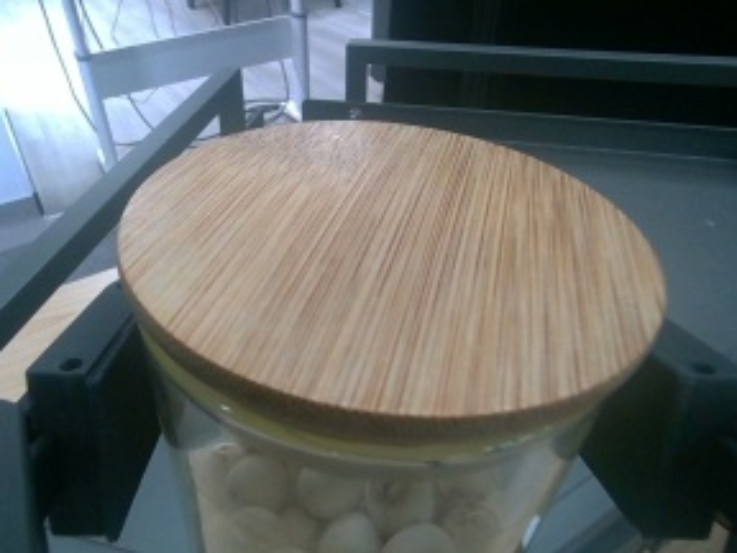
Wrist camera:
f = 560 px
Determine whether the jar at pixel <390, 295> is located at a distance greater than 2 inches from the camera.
yes
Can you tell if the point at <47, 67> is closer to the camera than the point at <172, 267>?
no
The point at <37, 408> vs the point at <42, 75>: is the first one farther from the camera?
no
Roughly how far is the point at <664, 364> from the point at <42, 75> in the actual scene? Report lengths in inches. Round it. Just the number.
125
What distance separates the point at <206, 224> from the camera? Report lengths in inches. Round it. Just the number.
3
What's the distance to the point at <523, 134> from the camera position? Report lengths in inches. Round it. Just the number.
13
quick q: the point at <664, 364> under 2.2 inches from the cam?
no
